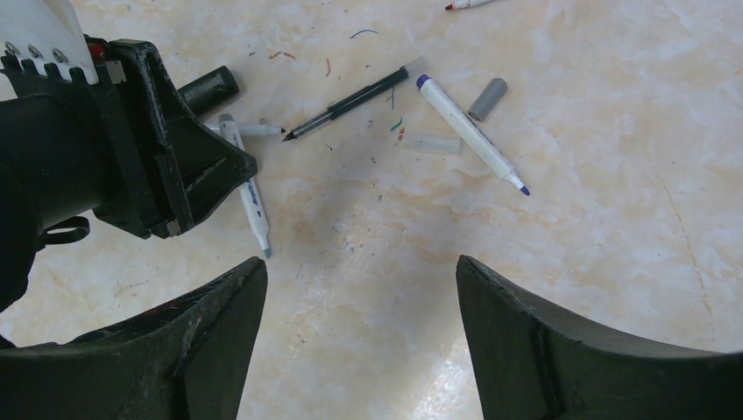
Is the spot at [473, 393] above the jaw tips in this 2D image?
no
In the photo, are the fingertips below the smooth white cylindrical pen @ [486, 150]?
yes
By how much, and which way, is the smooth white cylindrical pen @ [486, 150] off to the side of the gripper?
right by 0.083 meters
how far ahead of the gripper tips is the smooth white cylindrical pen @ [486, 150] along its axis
0.120 meters
